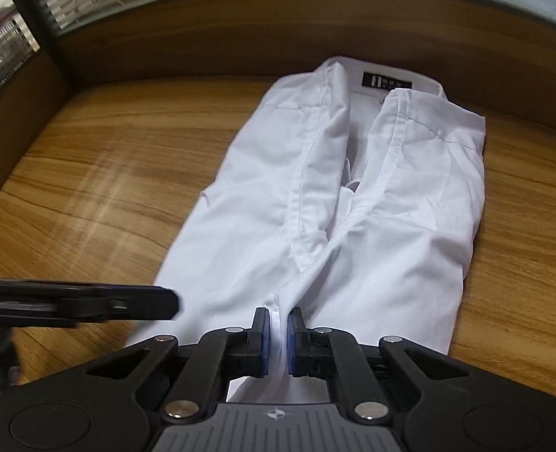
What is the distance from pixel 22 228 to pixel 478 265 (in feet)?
1.98

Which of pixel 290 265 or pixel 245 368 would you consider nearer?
pixel 245 368

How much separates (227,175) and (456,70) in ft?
0.97

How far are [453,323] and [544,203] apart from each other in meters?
0.20

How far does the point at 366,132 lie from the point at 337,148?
0.06 metres

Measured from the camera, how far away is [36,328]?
29.6cm

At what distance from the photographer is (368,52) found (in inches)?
13.25

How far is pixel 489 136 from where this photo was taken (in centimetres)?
31.7

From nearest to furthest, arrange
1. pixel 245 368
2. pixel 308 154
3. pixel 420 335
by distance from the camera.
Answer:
1. pixel 245 368
2. pixel 420 335
3. pixel 308 154

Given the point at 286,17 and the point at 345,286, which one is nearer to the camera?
the point at 345,286

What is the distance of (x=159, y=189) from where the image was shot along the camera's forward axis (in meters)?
0.36

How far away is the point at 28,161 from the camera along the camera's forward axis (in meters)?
0.49

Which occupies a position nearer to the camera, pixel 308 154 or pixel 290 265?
pixel 290 265

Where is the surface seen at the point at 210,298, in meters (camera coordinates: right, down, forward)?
(-0.054, 0.058, 0.251)

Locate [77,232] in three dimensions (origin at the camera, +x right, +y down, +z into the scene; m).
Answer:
(-0.259, 0.006, 0.358)

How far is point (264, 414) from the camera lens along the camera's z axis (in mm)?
60

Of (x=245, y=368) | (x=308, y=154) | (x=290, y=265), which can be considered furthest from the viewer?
(x=308, y=154)

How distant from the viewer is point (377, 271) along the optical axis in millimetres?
184

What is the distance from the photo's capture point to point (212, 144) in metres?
0.38

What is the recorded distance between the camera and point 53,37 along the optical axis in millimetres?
475

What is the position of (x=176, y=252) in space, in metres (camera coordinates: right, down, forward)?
(-0.095, 0.024, 0.288)

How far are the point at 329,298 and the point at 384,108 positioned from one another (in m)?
0.22

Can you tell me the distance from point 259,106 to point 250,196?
145mm
